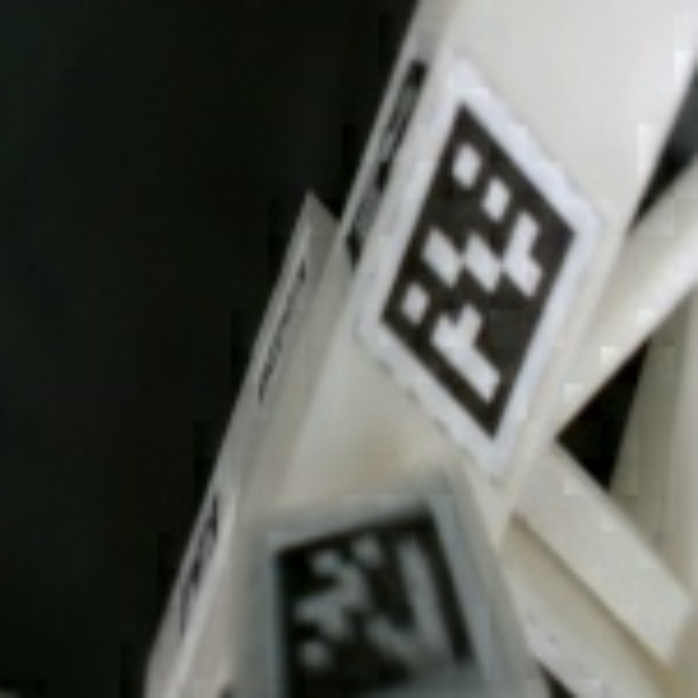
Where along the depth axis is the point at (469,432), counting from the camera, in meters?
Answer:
Around 0.106 meters.
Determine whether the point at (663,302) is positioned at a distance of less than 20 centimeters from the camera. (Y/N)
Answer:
Y
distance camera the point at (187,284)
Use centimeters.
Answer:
Around 19.7 centimeters.
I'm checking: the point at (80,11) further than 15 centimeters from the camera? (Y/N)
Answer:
Y
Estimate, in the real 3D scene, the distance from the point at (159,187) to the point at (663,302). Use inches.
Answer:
They're about 5.0 inches apart.
